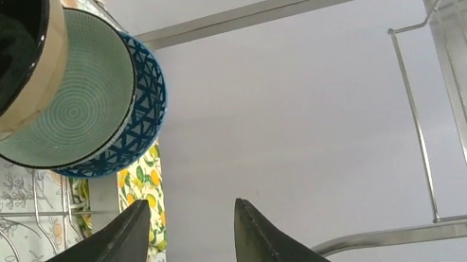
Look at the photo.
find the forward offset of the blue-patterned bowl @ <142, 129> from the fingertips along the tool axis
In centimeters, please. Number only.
10.9
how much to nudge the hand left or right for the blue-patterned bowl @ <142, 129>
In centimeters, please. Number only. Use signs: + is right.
-3.7
